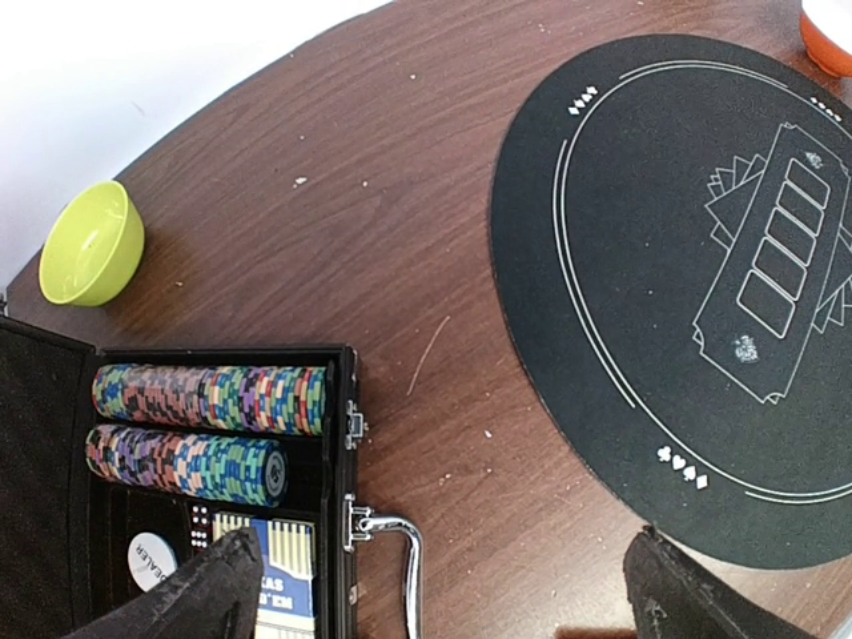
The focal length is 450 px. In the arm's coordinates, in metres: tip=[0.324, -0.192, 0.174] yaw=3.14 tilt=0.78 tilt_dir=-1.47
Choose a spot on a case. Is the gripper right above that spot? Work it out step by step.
Case: pixel (72, 522)
Going straight down, the gripper lands at: (475, 513)
Gap right in the image: about -0.282 m
Gap up in the image: about -0.035 m
Image right, in the arm's axes = (cos(yaw), sin(yaw)) = (cos(3.14), sin(3.14)) = (-1.000, 0.002)
Image up, in the arm's axes = (-sin(yaw), cos(yaw)) = (-0.002, -1.000)
Move = gap right * image right + gap up * image up = -0.282 * (-1.000, 0.002) + (-0.035) * (-0.002, -1.000) = (0.282, 0.034) m
New position = tip + move = (0.324, -0.192) + (0.282, 0.034) = (0.606, -0.158) m
Length of the move = sqrt(0.282^2 + 0.034^2) = 0.284 m
Lined up (within 0.02 m)? 0.284 >= 0.02, so no
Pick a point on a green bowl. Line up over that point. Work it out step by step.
Green bowl: pixel (96, 240)
Going straight down, the gripper lands at: (475, 513)
Gap right in the image: about -0.332 m
Gap up in the image: about 0.204 m
Image right, in the arm's axes = (cos(yaw), sin(yaw)) = (cos(3.14), sin(3.14)) = (-1.000, 0.002)
Image up, in the arm's axes = (-sin(yaw), cos(yaw)) = (-0.002, -1.000)
Move = gap right * image right + gap up * image up = -0.332 * (-1.000, 0.002) + 0.204 * (-0.002, -1.000) = (0.332, -0.205) m
New position = tip + move = (0.324, -0.192) + (0.332, -0.205) = (0.656, -0.397) m
Length of the move = sqrt(0.332^2 + (-0.205)^2) = 0.390 m
Already lined up (within 0.02 m)? 0.390 >= 0.02, so no
